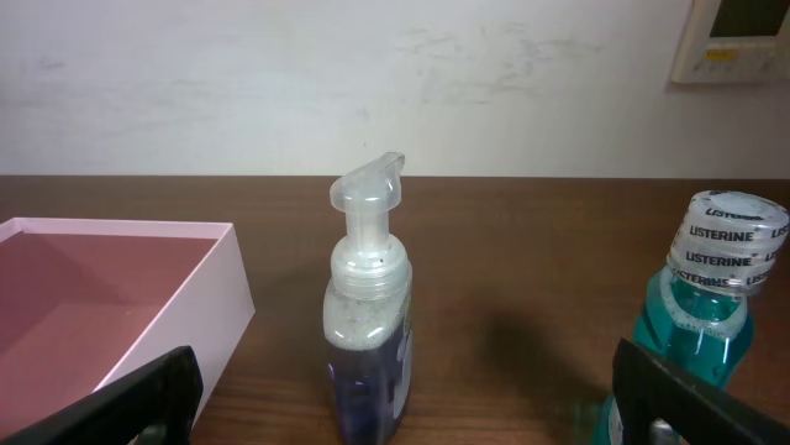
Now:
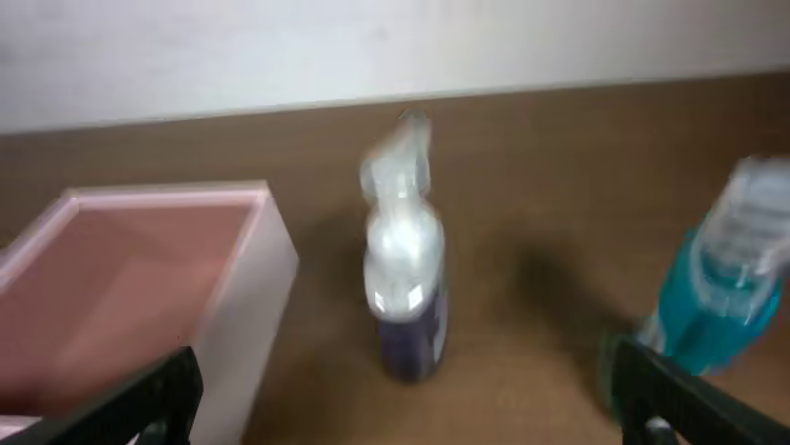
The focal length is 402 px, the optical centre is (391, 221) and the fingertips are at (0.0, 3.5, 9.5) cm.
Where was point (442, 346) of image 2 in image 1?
[403, 403]
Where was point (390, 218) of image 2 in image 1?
[357, 235]
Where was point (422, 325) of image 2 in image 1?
[383, 364]
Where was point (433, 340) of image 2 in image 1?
[394, 390]
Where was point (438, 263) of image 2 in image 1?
[405, 294]
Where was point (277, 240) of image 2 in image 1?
[233, 281]
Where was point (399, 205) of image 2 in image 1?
[367, 225]
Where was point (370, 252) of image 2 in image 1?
[333, 277]
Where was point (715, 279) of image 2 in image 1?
[689, 300]
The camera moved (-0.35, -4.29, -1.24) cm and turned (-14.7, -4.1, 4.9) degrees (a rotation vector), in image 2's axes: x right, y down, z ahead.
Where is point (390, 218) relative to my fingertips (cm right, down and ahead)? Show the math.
Match in image 1: (357, 235)
Lens distortion: small
Corrected for the turn = (357, 235) rotated by (14.7, 4.1, -4.9) degrees = (382, 132)
Parallax in y = 132 - 218 = -86 px
Pixels from centre = 132 - 221 = -89 px
Depth = (focal length · move down - pixels from centre · move ahead) / parallax = (402 · (-4.29) - (-89) · (-1.24)) / (-86) = (-1724.58 - 110.36) / (-86) = -1834.94 / (-86) = 21.3 cm
Right of the camera = (x - centre x) · depth / focal length = (390 - 391) · 21.3 / 402 = -0.1 cm
Down from the camera = (y - centre y) · depth / focal length = (218 - 221) · 21.3 / 402 = -0.2 cm
Offset = (right, down, depth) - fingertips = (-0.1, -0.2, 21.3) - (0.0, 3.5, 9.5) = (-0.1, -3.7, 11.8) cm
Between the fingers? no
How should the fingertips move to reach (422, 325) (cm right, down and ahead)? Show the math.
Match in image 1: (383, 364)
Lens distortion: small
Corrected for the turn = (383, 364) rotated by (14.7, 4.1, -4.9) degrees = (419, 255)
Parallax in y = 255 - 325 = -70 px
Pixels from centre = 255 - 221 = 34 px
Depth = (focal length · move down - pixels from centre · move ahead) / parallax = (402 · (-4.29) - 34 · (-1.24)) / (-70) = (-1724.58 - (-42.16)) / (-70) = -1682.42 / (-70) = 24.0 cm
Right of the camera = (x - centre x) · depth / focal length = (422 - 391) · 24.0 / 402 = 1.9 cm
Down from the camera = (y - centre y) · depth / focal length = (325 - 221) · 24.0 / 402 = 6.2 cm
Offset = (right, down, depth) - fingertips = (1.9, 6.2, 24.0) - (0.0, 3.5, 9.5) = (1.9, 2.7, 14.5) cm
Between the fingers? no
